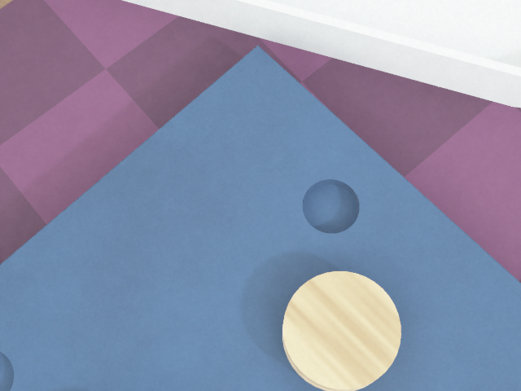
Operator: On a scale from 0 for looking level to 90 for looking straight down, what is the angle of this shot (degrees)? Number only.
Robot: 71
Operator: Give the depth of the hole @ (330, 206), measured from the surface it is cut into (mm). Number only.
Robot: 6
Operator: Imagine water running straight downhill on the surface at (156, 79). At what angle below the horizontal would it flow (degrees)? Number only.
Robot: 0
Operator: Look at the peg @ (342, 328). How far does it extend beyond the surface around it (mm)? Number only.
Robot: 13
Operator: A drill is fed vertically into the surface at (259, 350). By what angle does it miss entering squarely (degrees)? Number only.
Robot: 0
